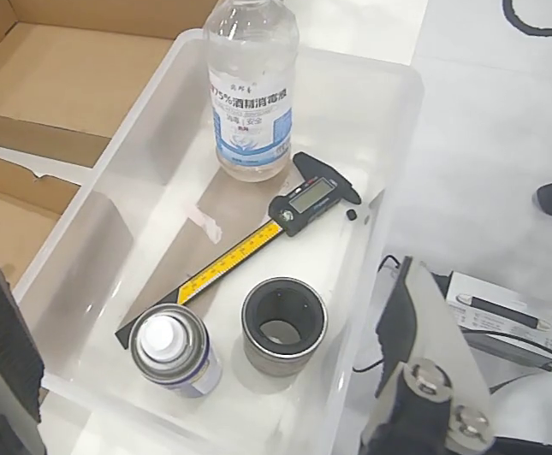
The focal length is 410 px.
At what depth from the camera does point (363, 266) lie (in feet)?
0.805

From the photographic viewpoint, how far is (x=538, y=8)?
170.3 centimetres

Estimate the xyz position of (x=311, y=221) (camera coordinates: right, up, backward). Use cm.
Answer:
(2.9, 0.5, -35.2)

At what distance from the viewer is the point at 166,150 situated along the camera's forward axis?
360 millimetres

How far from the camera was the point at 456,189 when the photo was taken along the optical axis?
1287mm

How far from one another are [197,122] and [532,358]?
0.927 metres

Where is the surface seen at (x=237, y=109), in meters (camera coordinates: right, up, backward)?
(-0.027, 0.085, -0.297)

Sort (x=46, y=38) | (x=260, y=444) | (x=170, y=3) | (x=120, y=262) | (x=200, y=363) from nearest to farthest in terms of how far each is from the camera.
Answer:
(x=200, y=363)
(x=260, y=444)
(x=120, y=262)
(x=170, y=3)
(x=46, y=38)

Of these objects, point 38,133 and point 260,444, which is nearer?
point 260,444

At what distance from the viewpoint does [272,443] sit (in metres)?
0.276

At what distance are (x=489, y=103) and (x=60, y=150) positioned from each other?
56.99 inches

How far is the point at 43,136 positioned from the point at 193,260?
185mm

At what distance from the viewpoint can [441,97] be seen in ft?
4.851

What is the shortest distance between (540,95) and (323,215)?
1.439 m

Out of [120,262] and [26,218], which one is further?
[26,218]

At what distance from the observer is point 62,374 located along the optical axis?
0.942 feet

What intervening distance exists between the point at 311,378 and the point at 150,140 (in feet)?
0.722

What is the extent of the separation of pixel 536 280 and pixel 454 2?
3.849ft

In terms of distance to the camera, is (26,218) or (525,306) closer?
(26,218)

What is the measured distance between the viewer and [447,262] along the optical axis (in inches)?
45.78

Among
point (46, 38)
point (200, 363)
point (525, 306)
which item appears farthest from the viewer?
point (525, 306)

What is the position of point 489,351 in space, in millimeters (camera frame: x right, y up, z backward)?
(474, -278, -998)

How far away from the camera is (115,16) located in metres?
0.475
